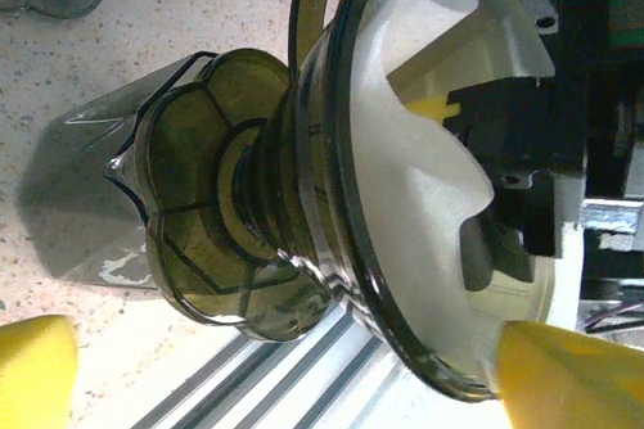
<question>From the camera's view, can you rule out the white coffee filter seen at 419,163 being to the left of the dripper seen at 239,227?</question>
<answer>Yes.</answer>
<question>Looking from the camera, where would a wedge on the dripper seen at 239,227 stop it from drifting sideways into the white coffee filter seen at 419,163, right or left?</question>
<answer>Right.</answer>
